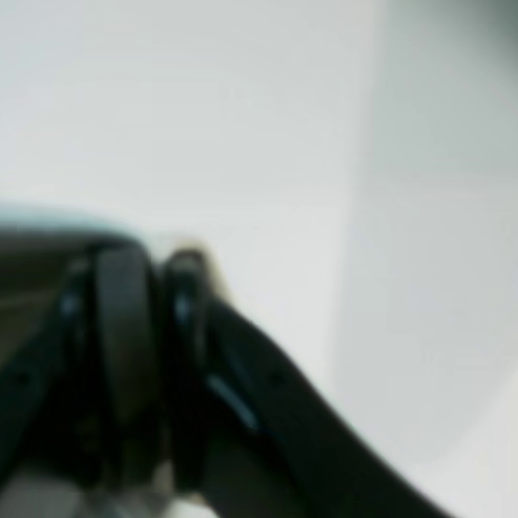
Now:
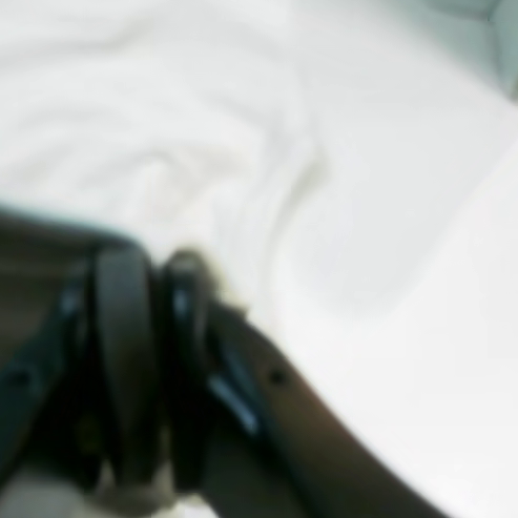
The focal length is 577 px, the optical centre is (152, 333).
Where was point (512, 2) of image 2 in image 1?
out of view
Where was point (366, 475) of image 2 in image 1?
on the gripper
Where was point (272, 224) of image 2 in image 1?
[330, 328]
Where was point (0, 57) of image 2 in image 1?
[23, 80]
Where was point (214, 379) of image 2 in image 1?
on the gripper
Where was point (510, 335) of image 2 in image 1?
out of view
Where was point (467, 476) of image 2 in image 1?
out of view
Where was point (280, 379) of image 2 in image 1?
on the gripper
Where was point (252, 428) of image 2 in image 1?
on the gripper
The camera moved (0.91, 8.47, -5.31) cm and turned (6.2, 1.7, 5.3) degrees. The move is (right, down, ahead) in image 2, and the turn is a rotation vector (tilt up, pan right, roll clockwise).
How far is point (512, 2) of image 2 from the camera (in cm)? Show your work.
Match in image 1: out of view, so can't triangulate
Depth ~ 44.2 cm
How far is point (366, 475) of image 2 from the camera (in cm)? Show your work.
Match in image 1: it moves with the camera, so can't triangulate
Depth ~ 6.4 cm
